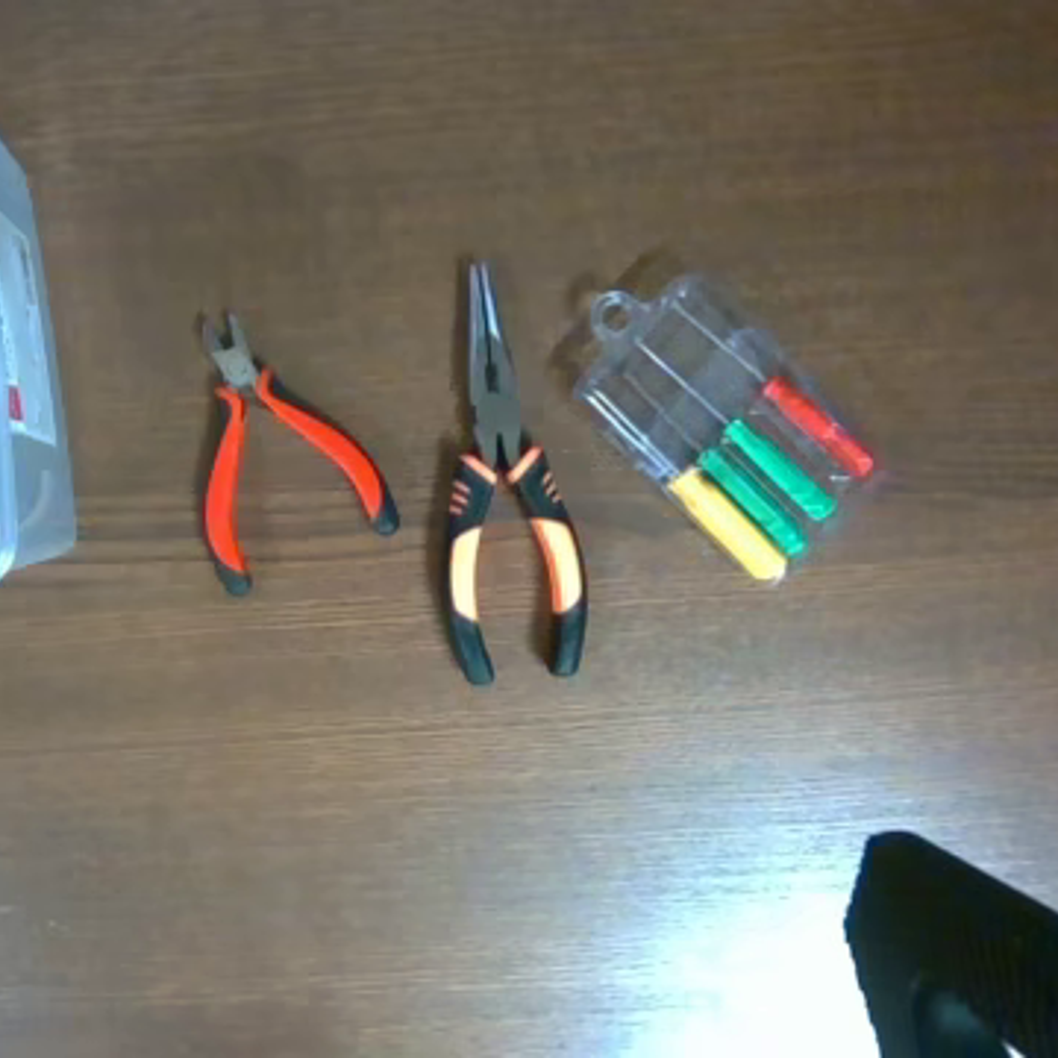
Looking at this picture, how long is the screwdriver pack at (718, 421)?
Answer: Approx. 13.7 cm.
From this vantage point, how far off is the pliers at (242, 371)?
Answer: Approx. 38.5 cm.
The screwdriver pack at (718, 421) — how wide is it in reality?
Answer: Approx. 7.7 cm.
